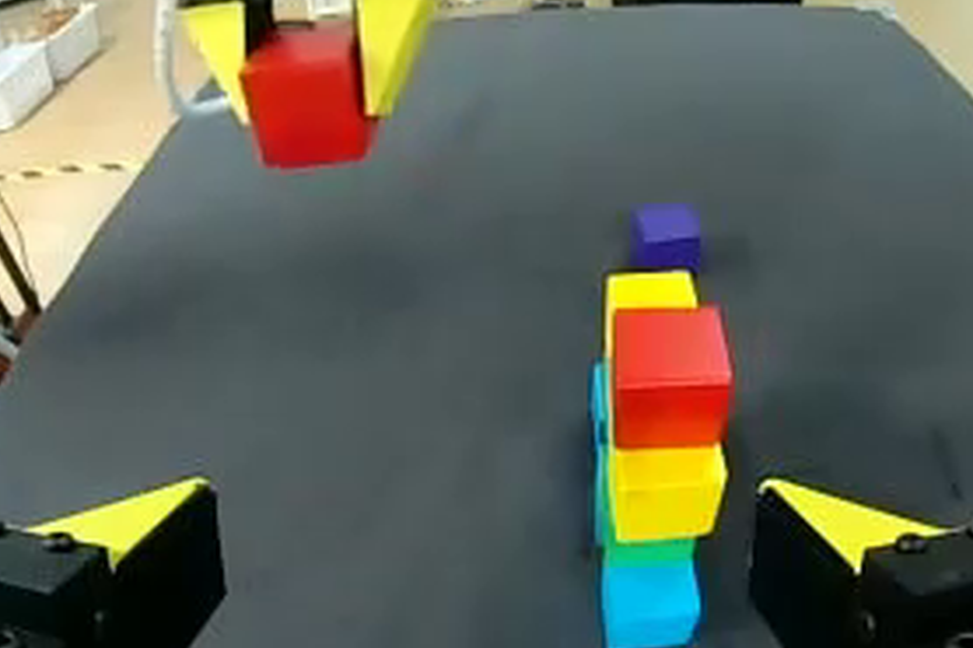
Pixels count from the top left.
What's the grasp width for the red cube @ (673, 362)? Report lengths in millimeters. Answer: 32 millimeters
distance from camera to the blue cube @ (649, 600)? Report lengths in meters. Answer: 0.220 meters
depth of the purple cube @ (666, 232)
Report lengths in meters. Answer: 0.378 meters
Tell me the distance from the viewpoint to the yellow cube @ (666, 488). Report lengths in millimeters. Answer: 196 millimeters
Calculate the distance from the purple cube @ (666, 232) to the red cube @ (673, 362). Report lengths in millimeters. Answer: 193 millimeters
